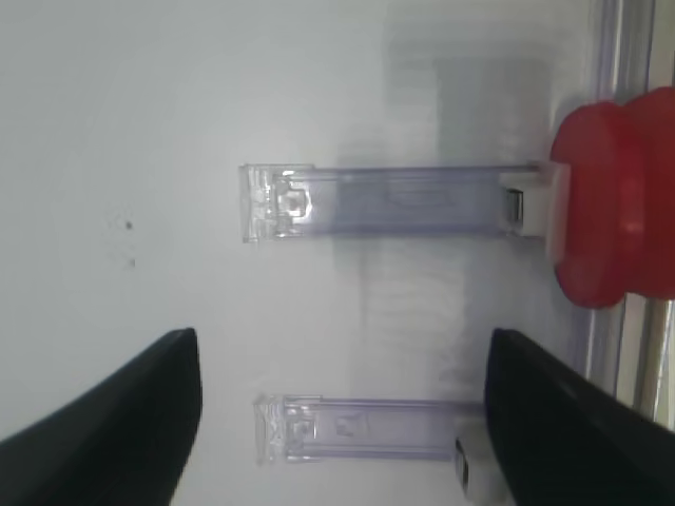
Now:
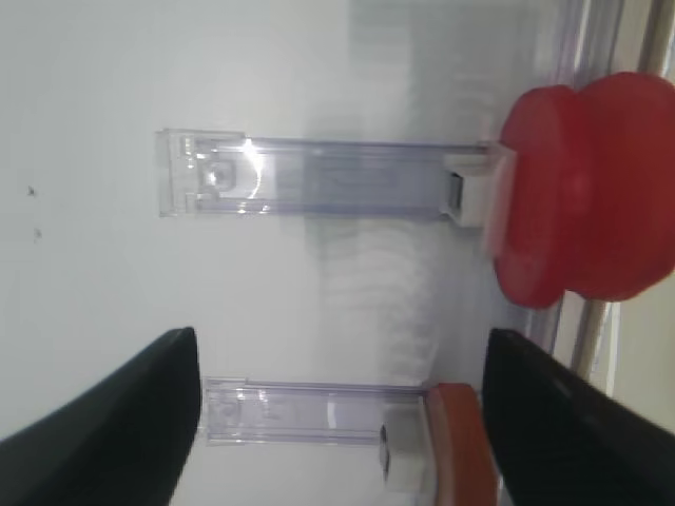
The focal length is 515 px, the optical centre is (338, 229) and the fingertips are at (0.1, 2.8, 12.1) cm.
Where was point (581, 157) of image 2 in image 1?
[636, 162]
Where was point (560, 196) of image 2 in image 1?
[618, 201]
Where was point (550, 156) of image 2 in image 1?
[606, 164]
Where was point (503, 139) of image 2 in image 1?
[553, 156]
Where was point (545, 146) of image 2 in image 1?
[598, 156]
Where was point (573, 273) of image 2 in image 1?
[636, 271]
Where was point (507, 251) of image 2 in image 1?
[568, 257]
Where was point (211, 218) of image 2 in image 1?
[286, 243]
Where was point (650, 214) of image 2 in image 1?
out of view
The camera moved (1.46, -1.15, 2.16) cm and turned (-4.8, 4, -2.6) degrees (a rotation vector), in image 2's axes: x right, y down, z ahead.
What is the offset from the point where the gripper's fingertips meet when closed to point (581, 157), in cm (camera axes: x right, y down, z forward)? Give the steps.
In image 1: (636, 162)
Lens distortion: small
Without the rotation = (636, 162) rotated by (4.8, -4, 2.6) degrees = (597, 133)
Parallax in y = 133 - 157 = -24 px
Pixels from centre = 133 - 229 = -96 px
Depth = (focal length · move down - pixels from centre · move ahead) / parallax = (515 · (-1.15) - (-96) · 2.16) / (-24) = (-592.25 - (-207.36)) / (-24) = -384.89 / (-24) = 16.0 cm
Right of the camera = (x - centre x) · depth / focal length = (581 - 338) · 16.0 / 515 = 7.5 cm
Down from the camera = (y - centre y) · depth / focal length = (157 - 229) · 16.0 / 515 = -2.2 cm
From the fingertips = (right, down, depth) - fingertips = (7.5, -2.2, 16.0) - (0.1, 2.8, 12.1) = (7.4, -5.0, 3.9) cm
Between the fingers? no
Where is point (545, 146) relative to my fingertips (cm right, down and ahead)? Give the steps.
In image 1: (598, 156)
Lens distortion: small
Without the rotation = (598, 156) rotated by (4.8, -4, 2.6) degrees = (562, 125)
Parallax in y = 125 - 146 = -21 px
Pixels from centre = 125 - 229 = -104 px
Depth = (focal length · move down - pixels from centre · move ahead) / parallax = (515 · (-1.15) - (-104) · 2.16) / (-21) = (-592.25 - (-224.64)) / (-21) = -367.61 / (-21) = 17.5 cm
Right of the camera = (x - centre x) · depth / focal length = (545 - 338) · 17.5 / 515 = 7.0 cm
Down from the camera = (y - centre y) · depth / focal length = (146 - 229) · 17.5 / 515 = -2.8 cm
From the fingertips = (right, down, depth) - fingertips = (7.0, -2.8, 17.5) - (0.1, 2.8, 12.1) = (6.9, -5.6, 5.4) cm
Between the fingers? no
